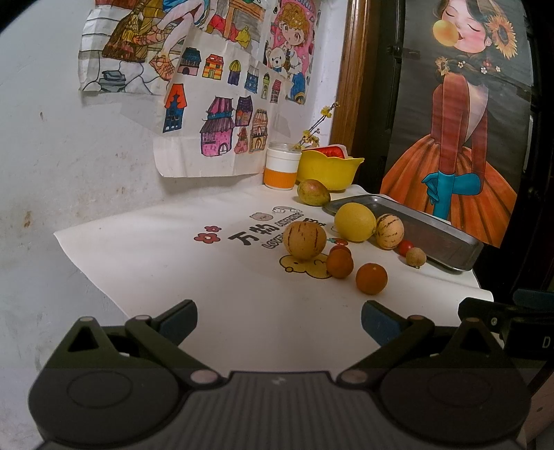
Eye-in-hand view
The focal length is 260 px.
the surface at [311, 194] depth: 50 cm
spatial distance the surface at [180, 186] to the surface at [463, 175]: 99 cm
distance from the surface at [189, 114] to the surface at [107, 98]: 15 cm
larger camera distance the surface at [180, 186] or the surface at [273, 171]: the surface at [273, 171]
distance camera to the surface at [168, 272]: 22 cm
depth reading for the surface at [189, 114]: 37 cm
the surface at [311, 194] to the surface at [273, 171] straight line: 15 cm
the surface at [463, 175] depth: 79 cm
